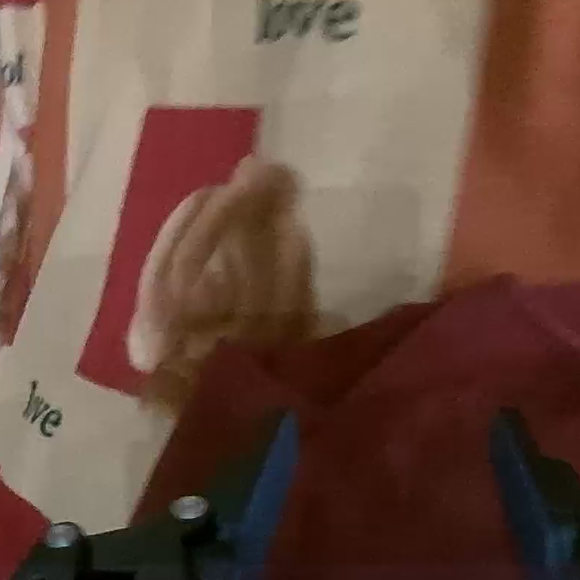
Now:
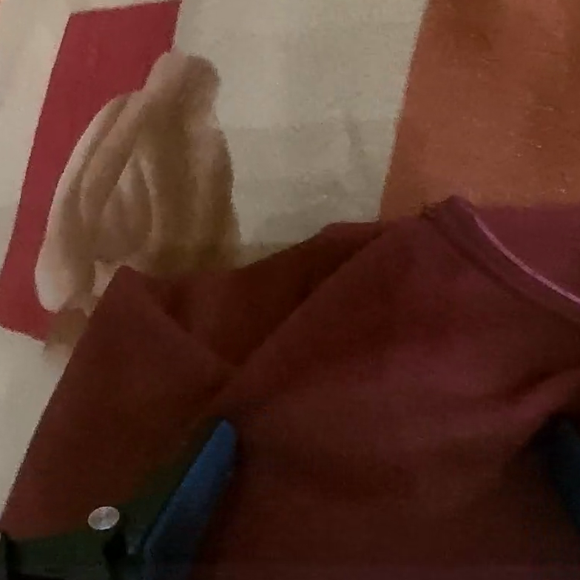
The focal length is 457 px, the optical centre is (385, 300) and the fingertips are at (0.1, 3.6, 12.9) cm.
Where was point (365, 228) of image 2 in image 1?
[426, 305]
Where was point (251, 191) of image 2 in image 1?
[329, 278]
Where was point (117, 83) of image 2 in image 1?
[201, 176]
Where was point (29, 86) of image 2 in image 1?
[110, 168]
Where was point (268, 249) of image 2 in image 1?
[344, 325]
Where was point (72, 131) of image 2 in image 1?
[158, 213]
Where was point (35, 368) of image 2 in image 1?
[130, 422]
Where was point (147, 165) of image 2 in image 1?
[236, 252]
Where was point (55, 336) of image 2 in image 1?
[151, 394]
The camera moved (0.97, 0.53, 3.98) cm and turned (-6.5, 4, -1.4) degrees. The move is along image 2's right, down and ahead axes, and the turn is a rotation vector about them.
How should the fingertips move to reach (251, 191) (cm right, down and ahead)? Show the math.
Match in image 1: (329, 278)
Lens distortion: too large to triangulate
Depth by eye ≈ 15.3 cm
Right of the camera ≈ -4.8 cm
Down from the camera ≈ -3.8 cm
Offset = (right, down, depth) - fingertips = (-4.8, -3.8, 15.3) - (0.1, 3.6, 12.9) = (-4.9, -7.4, 2.4) cm
Between the fingers? no
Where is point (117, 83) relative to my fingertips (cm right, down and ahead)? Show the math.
Match in image 1: (201, 176)
Lens distortion: too large to triangulate
Depth by eye ≈ 15.0 cm
Right of the camera ≈ -11.2 cm
Down from the camera ≈ -9.0 cm
Offset = (right, down, depth) - fingertips = (-11.2, -9.0, 15.0) - (0.1, 3.6, 12.9) = (-11.3, -12.6, 2.1) cm
Between the fingers? no
